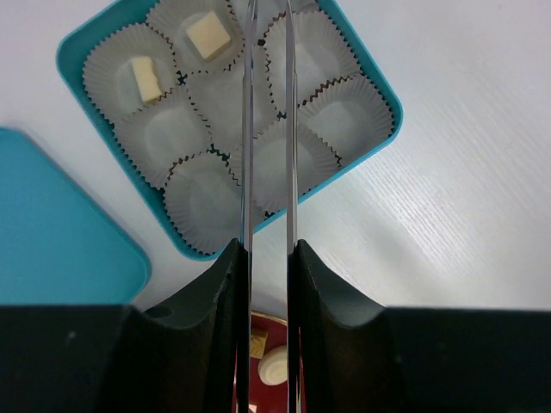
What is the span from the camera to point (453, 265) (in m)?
0.287

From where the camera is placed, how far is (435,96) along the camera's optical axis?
28.1 cm

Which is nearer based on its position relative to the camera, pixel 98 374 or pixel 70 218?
pixel 98 374

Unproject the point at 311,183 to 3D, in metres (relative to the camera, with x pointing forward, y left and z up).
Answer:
(0.280, -0.029, 0.020)

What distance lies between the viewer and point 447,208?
11.21 inches

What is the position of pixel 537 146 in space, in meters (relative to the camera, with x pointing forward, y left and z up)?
(0.281, -0.220, 0.052)

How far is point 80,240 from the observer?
291mm

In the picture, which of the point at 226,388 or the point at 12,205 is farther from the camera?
the point at 12,205

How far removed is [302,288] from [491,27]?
0.978 ft

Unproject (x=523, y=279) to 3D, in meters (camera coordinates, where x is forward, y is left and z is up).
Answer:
(0.286, -0.211, -0.061)

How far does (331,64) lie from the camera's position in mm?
276

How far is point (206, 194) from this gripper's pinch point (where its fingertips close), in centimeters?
14.9

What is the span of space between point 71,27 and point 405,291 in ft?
1.187

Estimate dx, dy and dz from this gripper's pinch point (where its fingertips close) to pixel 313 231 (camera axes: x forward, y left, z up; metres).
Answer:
(0.138, -0.035, -0.001)

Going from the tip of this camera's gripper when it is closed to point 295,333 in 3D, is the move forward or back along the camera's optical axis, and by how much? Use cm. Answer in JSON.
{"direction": "back", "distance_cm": 2.2}

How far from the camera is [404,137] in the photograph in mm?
283

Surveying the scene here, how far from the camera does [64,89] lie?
286 millimetres

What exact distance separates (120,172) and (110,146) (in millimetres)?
57

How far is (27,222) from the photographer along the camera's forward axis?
0.292 meters

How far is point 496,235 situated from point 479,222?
0.019 m

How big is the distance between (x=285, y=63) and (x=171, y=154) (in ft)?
0.392

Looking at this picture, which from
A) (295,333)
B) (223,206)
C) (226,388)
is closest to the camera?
(226,388)

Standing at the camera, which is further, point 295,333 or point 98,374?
point 295,333

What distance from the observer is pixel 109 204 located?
29.0 centimetres

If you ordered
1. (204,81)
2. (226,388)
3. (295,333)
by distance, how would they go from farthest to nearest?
(204,81) > (295,333) > (226,388)

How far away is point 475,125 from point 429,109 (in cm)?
4.1

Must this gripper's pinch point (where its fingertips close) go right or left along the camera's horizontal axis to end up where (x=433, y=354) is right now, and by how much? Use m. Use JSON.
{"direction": "right", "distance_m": 0.018}
